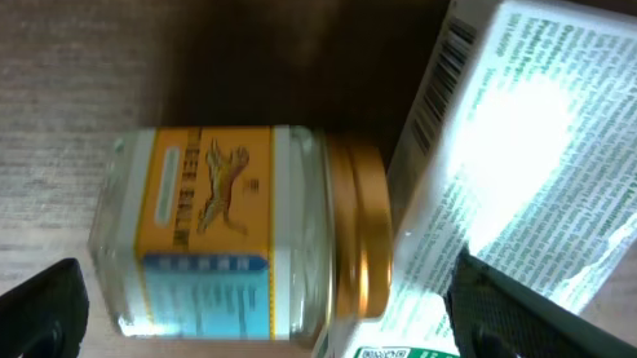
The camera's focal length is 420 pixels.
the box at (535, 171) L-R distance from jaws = 5 centimeters to the right
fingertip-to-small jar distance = 3 centimeters
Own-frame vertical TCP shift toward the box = up
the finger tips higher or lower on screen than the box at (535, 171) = lower
